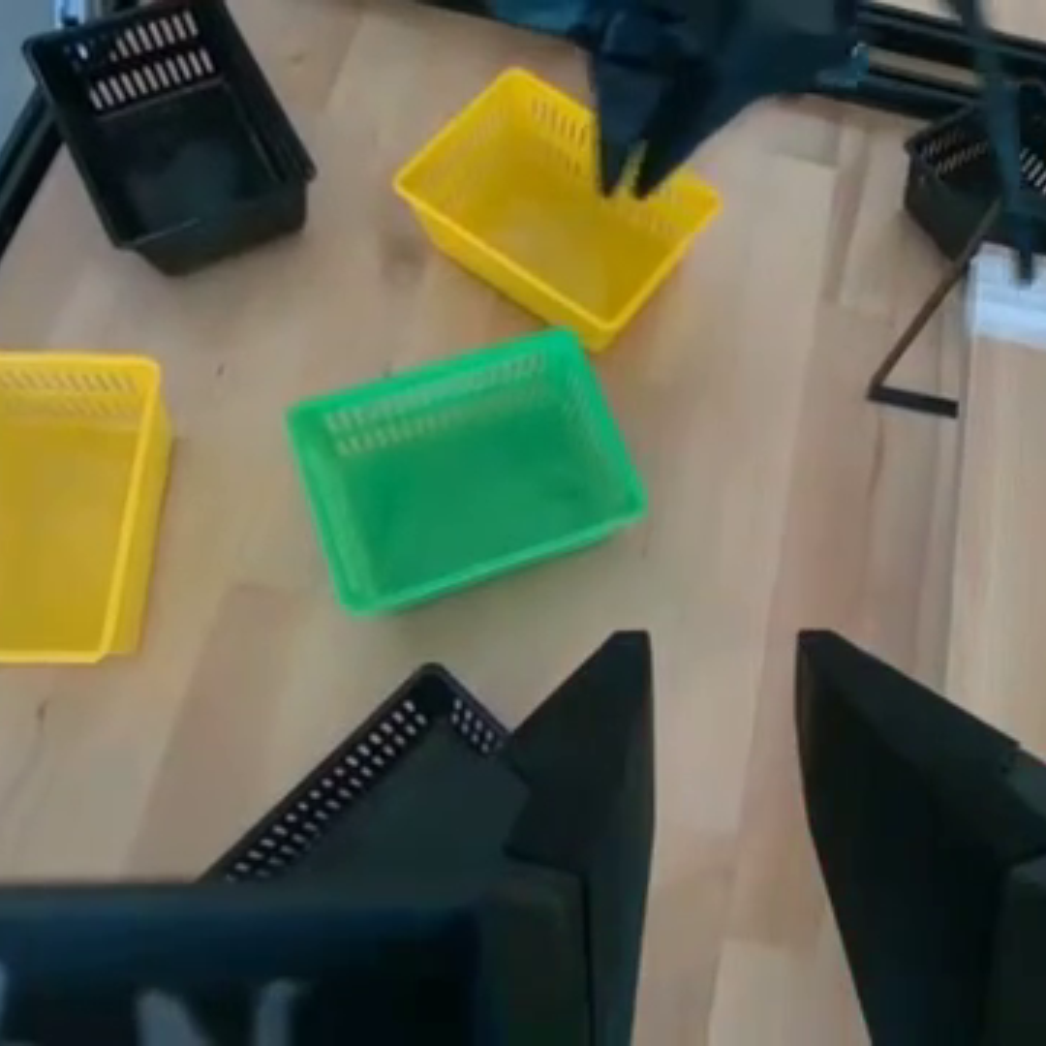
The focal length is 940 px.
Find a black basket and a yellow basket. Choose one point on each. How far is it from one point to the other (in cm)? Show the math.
Black basket: at (193, 161), depth ~ 58.0 cm
Yellow basket: at (579, 251), depth ~ 58.3 cm
Difference in the image plane ~ 24.8 cm
Depth difference = 58.3 - 58.0 = 0.3 cm
Straight-line distance = sqrt(difference in the image plane**2 + depth difference**2) = sqrt(24.8**2 + 0.3**2) = 24.8 cm
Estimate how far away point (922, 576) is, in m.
0.528
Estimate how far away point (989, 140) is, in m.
0.626
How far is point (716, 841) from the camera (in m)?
0.470
